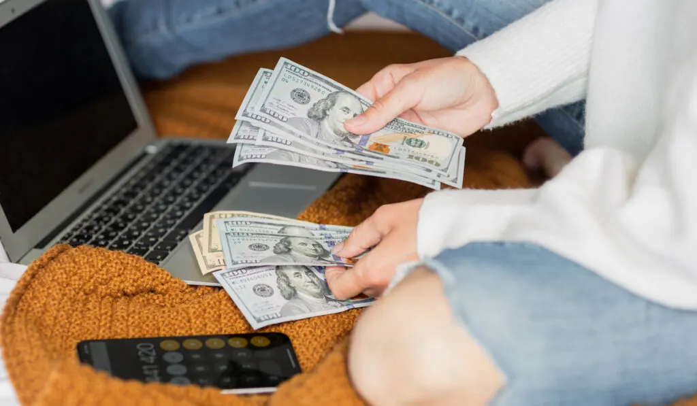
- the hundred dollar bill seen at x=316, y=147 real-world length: 0.16 metres
